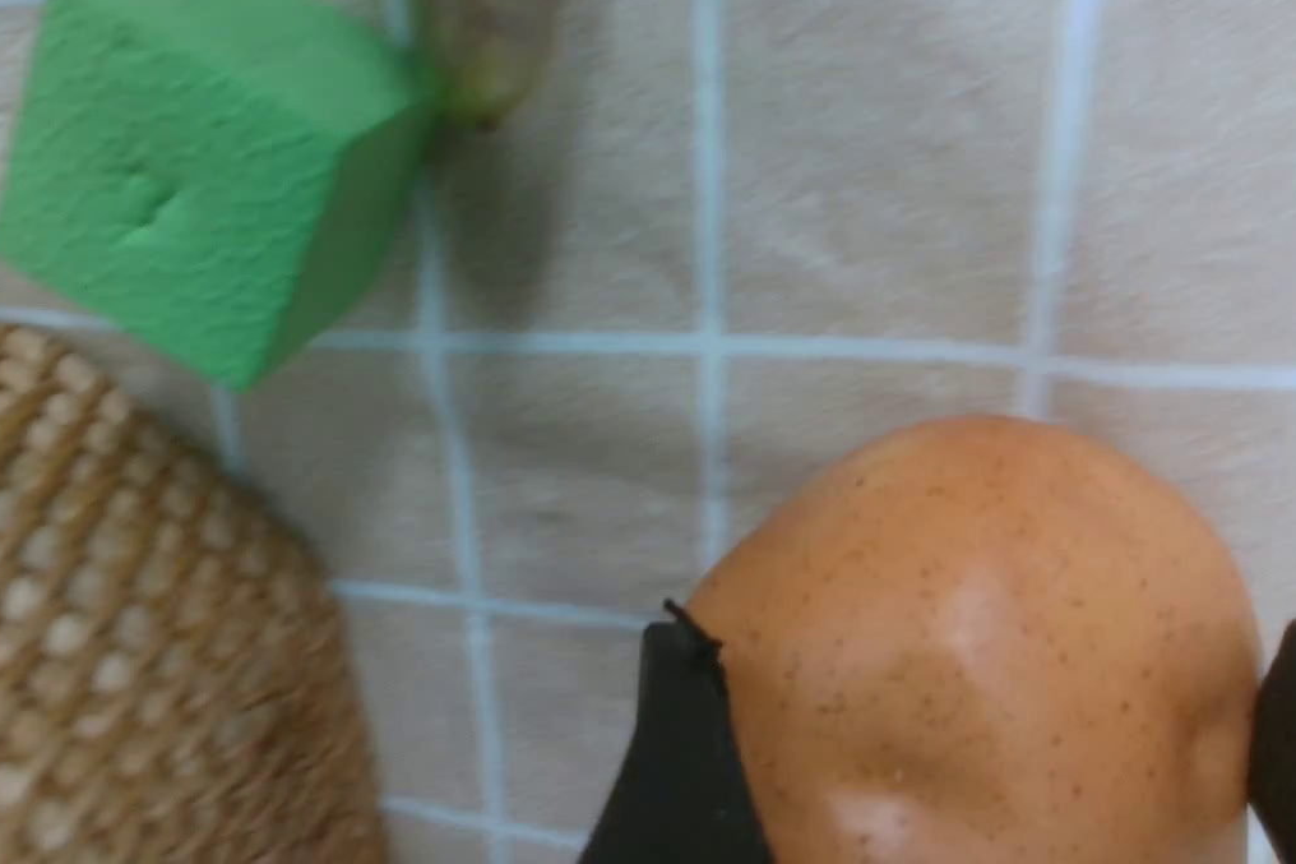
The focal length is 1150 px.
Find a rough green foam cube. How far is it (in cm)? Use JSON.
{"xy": [191, 161], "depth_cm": 12.4}
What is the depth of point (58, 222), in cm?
13.3
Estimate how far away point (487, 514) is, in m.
0.18
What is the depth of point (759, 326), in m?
0.15
